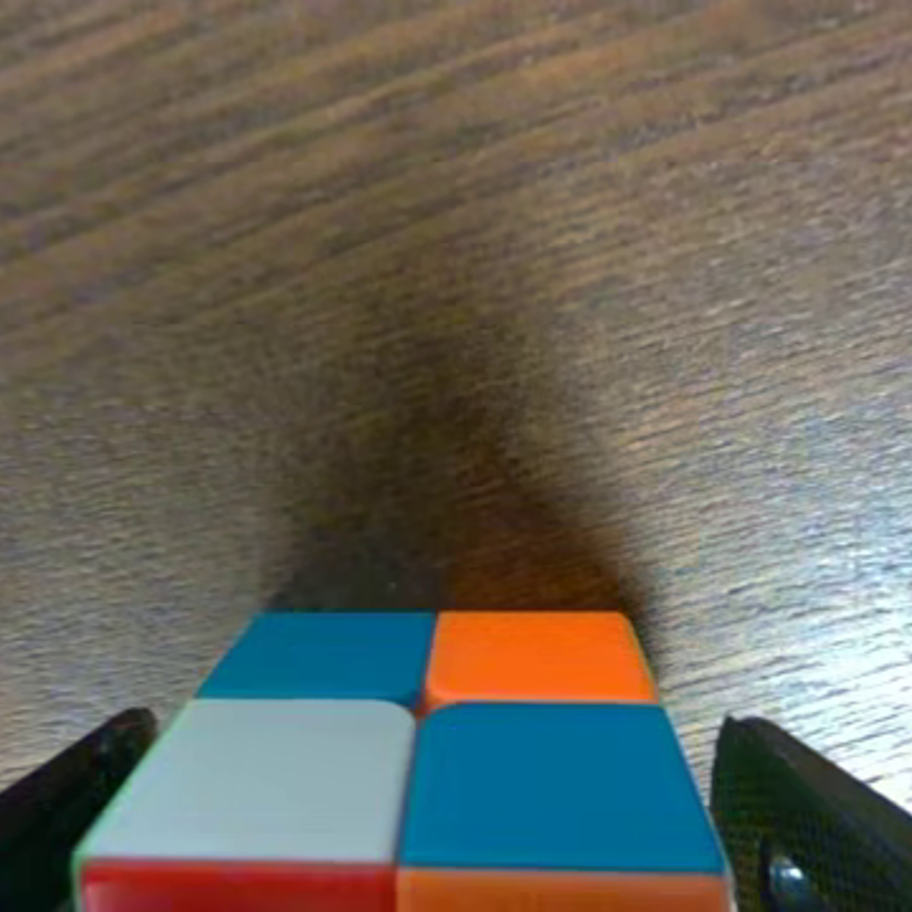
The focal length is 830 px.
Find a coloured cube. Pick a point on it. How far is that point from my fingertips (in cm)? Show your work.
Where the fingertips would meet: pixel (446, 754), depth ~ 9.5 cm
Coloured cube: pixel (548, 657), depth ~ 9.2 cm
Forward = object depth - fingertip depth = 9.2 - 9.5 = -0.3 cm
Right of the fingertips ~ 1.1 cm
Down from the fingertips ~ -1.2 cm
Distance = sqrt(forward**2 + right**2 + down**2) = sqrt((-0.3)**2 + 1.1**2 + (-1.2)**2) = 1.7 cm
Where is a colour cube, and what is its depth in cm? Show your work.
Pixel: (414, 761)
Edges: (143, 761), (682, 761)
Apparent size = 682 - 143 = 539 px
Actual size ~ 4.8 cm
Depth = focal length * actual size / apparent size = 830 * 4.8 / 539 = 7.4 cm
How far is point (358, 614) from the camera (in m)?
0.111
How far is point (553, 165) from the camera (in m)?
0.098
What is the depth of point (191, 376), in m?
0.106
